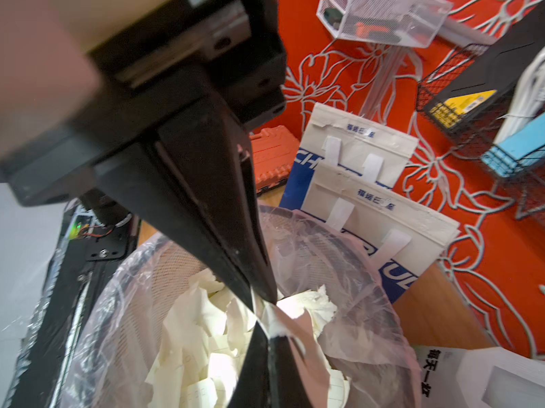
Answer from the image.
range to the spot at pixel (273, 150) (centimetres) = 66.7
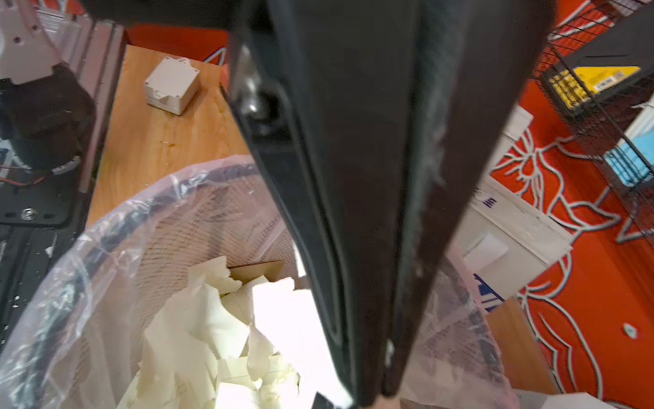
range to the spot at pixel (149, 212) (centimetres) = 16.1
